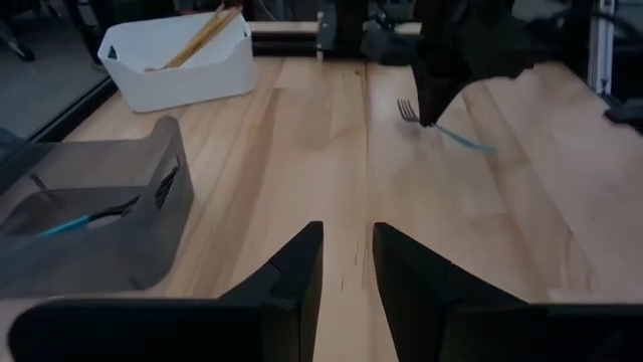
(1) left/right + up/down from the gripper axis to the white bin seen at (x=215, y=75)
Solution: Left: 16.1 cm and up: 4.3 cm.
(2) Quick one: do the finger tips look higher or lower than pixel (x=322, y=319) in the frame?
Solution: Higher.
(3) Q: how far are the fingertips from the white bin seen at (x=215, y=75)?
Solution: 41.2 cm.
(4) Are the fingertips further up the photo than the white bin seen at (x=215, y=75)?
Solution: No.
